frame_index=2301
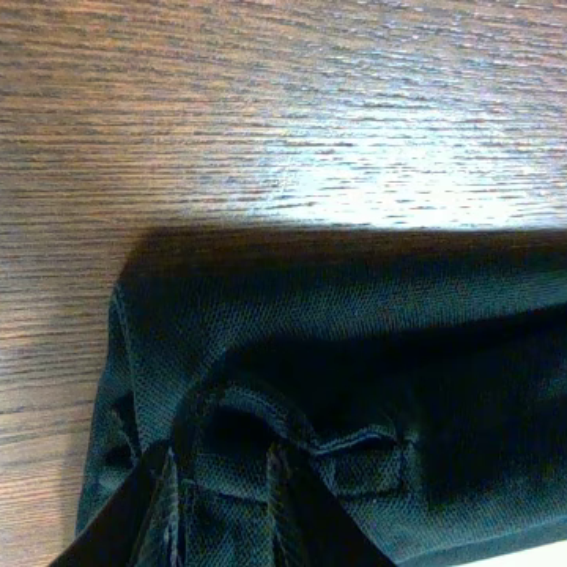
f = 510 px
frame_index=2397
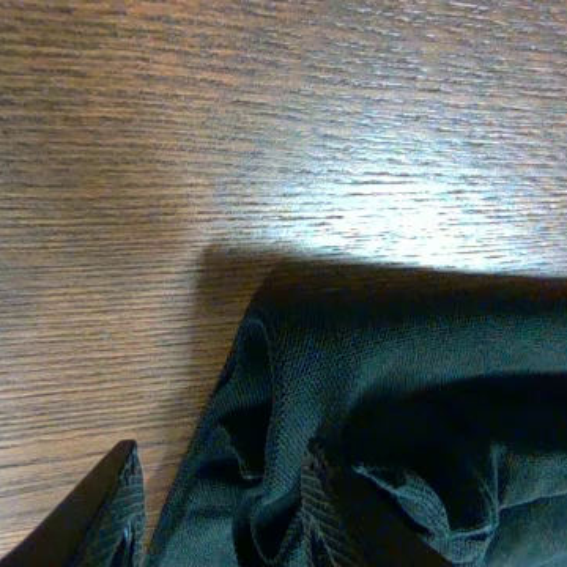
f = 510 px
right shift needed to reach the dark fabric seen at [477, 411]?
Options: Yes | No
Yes
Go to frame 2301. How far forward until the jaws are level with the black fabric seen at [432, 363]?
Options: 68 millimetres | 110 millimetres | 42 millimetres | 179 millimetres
42 millimetres
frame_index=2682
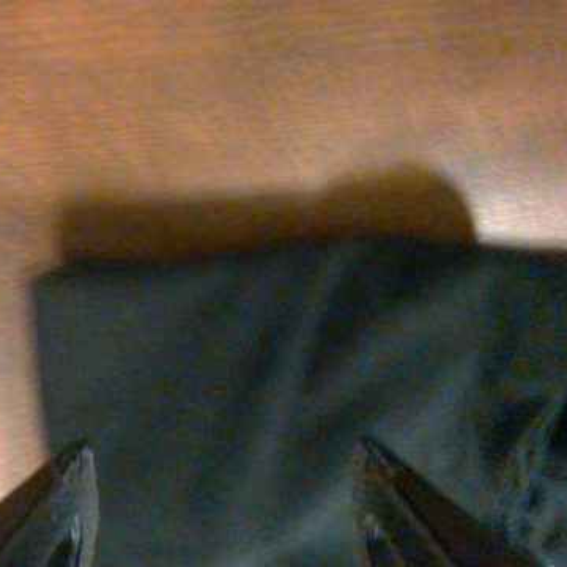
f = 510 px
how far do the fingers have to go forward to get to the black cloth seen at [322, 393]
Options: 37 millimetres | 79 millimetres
79 millimetres
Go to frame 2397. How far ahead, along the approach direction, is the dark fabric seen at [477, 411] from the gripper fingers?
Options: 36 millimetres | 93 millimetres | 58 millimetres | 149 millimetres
36 millimetres
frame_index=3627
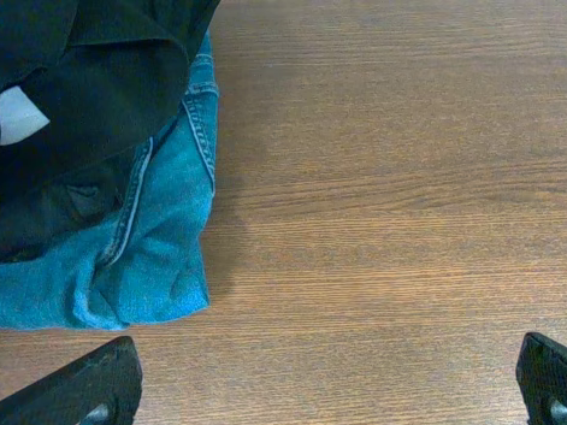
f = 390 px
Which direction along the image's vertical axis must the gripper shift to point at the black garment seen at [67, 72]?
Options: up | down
up
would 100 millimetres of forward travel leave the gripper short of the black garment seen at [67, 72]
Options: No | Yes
Yes
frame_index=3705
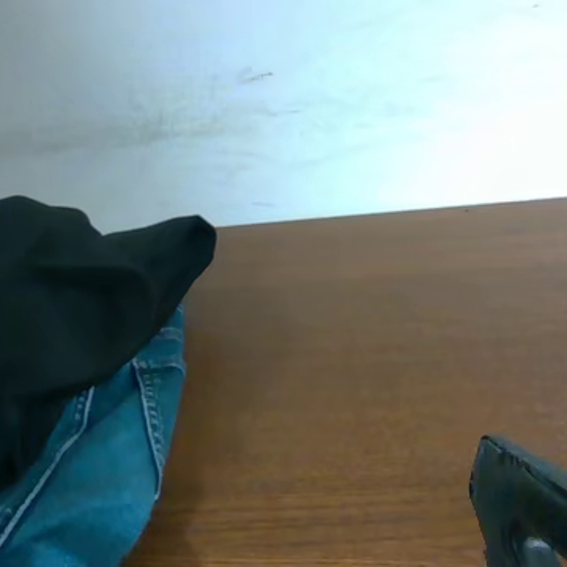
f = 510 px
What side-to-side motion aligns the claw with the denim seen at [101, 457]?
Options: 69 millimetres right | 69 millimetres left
69 millimetres left
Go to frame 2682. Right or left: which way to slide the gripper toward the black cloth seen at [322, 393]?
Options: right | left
right
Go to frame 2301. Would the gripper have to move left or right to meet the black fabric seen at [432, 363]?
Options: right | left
right
